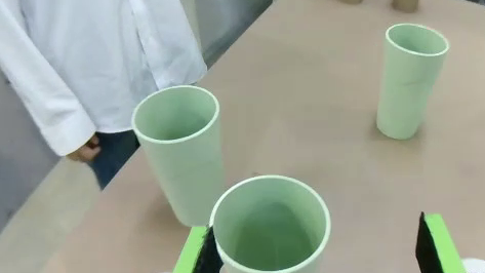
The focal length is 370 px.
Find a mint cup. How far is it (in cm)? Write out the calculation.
Position in the image: (177, 119)
Endpoints: (148, 159), (221, 153)
Span in the image = sqrt((221 - 148)**2 + (159 - 153)**2) = 73 px
Real span ~ 7.4 cm
Distance = focal length * real span / span in the image = 370 * 7.4 / 73 = 37.5 cm
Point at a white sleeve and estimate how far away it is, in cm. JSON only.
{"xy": [61, 117], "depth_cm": 61.0}
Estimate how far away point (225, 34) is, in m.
2.619
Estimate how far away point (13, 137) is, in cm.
183.3
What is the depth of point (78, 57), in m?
0.615
